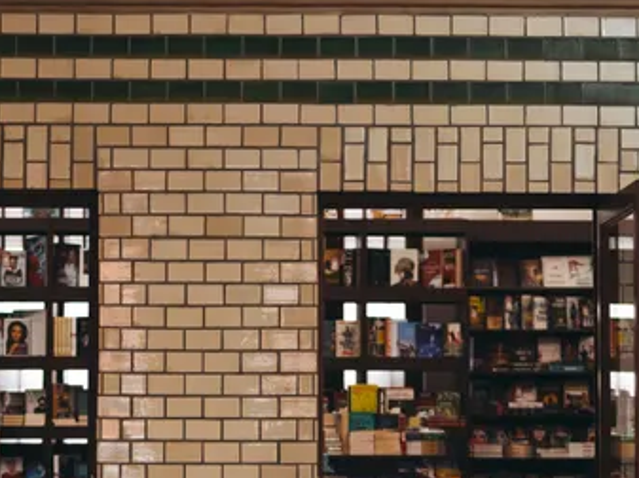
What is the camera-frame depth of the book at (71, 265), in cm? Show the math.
Edge pixels: (69, 243), (69, 288)
Real size across the view ≈ 35.3 cm
Size in pixels = 288 - 243 = 45 px
Focal length ≈ 1360 px
Depth = focal length · real size / size in pixels = 1360 · 35.3 / 45 = 1066.8 cm
